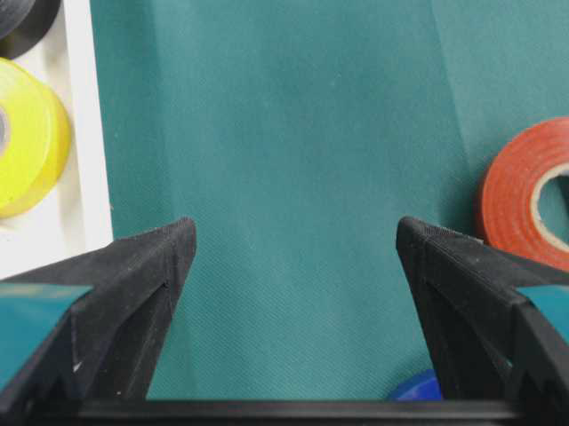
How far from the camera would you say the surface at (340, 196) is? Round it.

Roughly 25 cm.

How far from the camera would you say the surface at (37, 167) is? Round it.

Roughly 25 cm.

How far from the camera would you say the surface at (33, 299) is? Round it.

Roughly 10 cm.

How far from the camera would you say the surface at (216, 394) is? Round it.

Roughly 25 cm.

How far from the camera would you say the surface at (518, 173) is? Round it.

Roughly 23 cm.

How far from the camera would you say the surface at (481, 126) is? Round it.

Roughly 25 cm.

